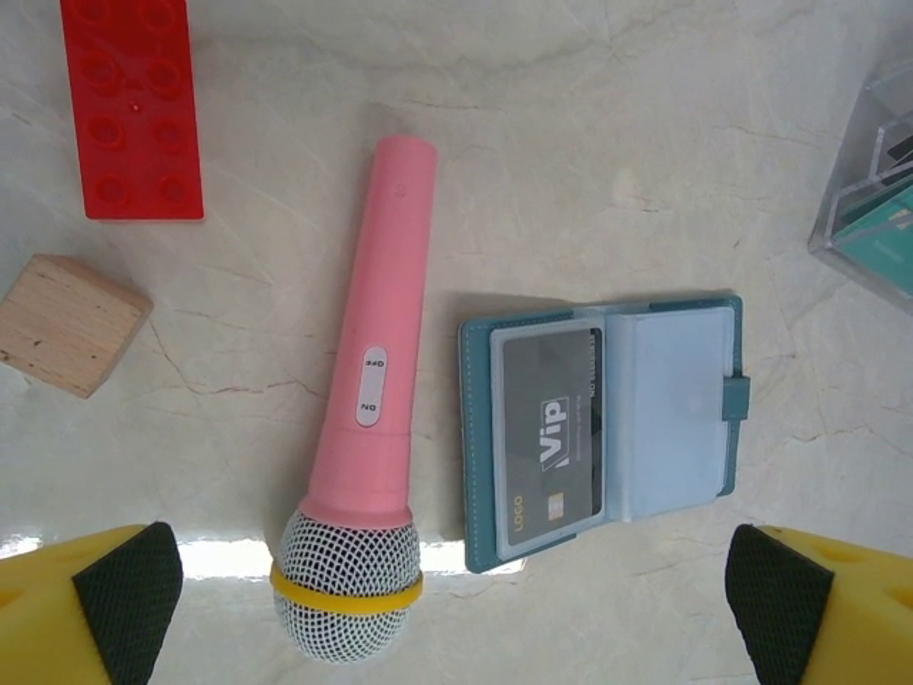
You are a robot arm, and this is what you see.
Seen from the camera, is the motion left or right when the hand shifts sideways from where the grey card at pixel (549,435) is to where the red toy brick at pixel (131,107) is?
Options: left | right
left
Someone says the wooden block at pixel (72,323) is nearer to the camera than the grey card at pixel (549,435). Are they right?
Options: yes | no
yes
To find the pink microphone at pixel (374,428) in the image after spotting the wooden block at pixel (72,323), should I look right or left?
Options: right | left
right
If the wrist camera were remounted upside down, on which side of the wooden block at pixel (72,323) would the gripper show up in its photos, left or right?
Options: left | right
left
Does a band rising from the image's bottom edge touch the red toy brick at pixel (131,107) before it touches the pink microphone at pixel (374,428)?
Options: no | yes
no
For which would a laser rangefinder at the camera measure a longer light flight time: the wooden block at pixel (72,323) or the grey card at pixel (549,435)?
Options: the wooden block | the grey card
the grey card
